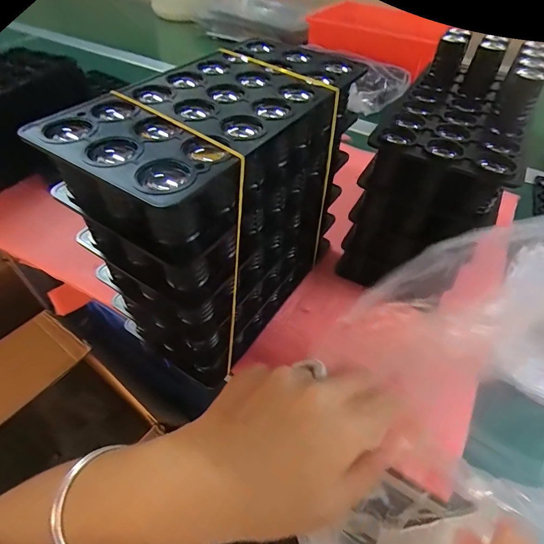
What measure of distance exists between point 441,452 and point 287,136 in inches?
8.23

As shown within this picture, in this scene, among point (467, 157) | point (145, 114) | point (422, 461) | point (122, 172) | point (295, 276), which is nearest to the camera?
point (122, 172)

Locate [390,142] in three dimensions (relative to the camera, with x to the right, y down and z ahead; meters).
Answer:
(0.084, -0.092, 0.243)

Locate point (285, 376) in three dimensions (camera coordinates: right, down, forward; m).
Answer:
(0.007, 0.058, 0.190)

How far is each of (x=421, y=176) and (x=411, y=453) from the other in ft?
0.601

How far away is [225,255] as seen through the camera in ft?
0.621

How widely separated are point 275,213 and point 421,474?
0.602 ft

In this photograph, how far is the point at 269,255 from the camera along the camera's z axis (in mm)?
251

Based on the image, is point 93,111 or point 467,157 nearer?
point 93,111

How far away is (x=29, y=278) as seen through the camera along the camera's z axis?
2.657 feet

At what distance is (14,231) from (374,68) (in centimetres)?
60.8

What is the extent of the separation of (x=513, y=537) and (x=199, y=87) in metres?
0.254

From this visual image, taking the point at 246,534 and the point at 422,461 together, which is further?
the point at 422,461

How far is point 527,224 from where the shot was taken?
16.0 cm

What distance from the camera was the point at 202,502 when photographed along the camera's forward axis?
6.32 inches

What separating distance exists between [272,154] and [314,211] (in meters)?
0.100

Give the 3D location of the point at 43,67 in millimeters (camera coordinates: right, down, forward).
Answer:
(-295, -264, 445)

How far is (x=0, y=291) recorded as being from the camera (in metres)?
0.831

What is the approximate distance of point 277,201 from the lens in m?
0.223

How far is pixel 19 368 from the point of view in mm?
841

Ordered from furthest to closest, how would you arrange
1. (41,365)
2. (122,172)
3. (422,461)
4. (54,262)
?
(41,365), (54,262), (422,461), (122,172)

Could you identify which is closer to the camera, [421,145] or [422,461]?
[422,461]

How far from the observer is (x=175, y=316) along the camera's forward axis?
0.219 metres
